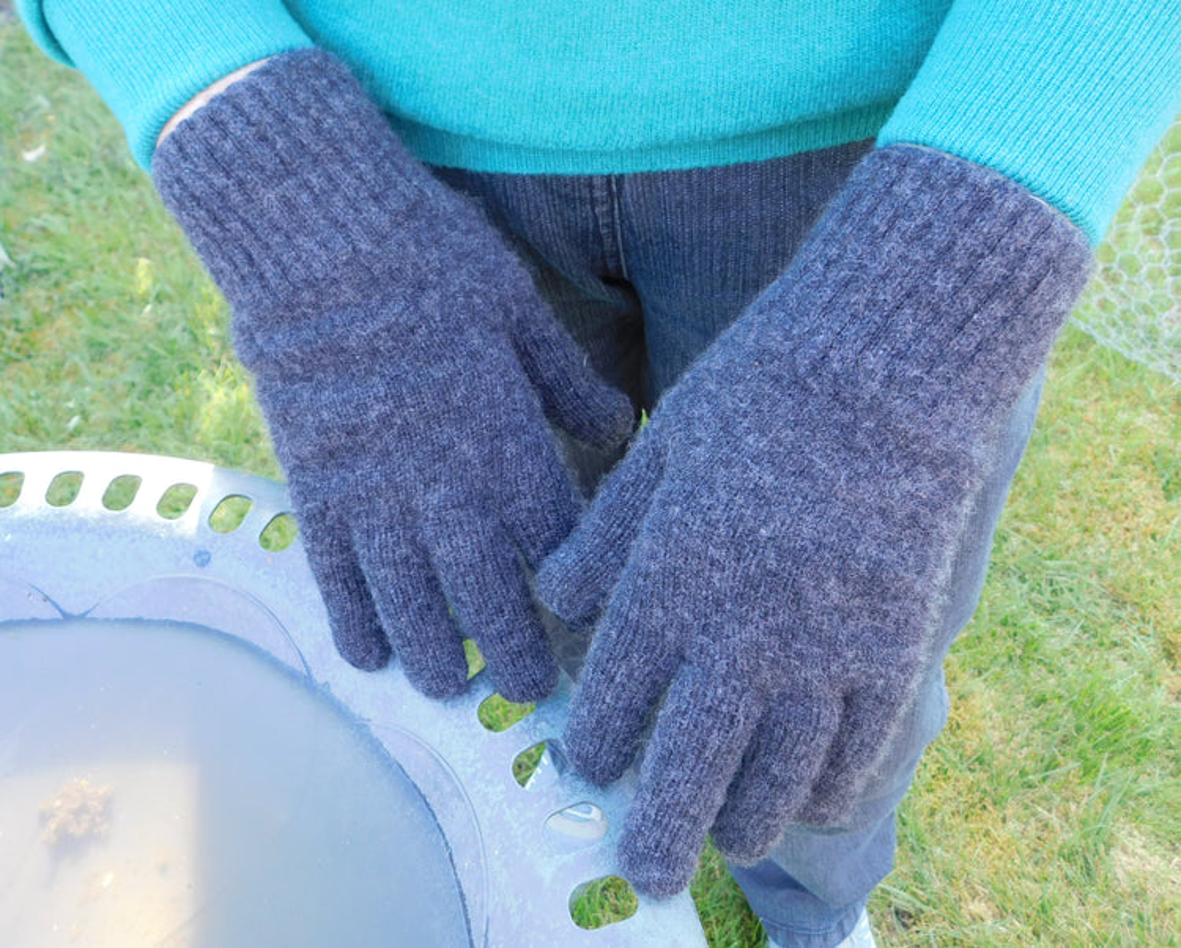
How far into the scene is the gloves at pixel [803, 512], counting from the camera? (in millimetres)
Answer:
Around 471 millimetres.
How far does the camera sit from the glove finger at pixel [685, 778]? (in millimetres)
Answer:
497 millimetres.
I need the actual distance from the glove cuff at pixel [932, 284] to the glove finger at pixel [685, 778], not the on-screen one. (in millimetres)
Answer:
Around 173 millimetres.
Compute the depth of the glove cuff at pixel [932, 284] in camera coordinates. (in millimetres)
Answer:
Somewhere near 464 millimetres.
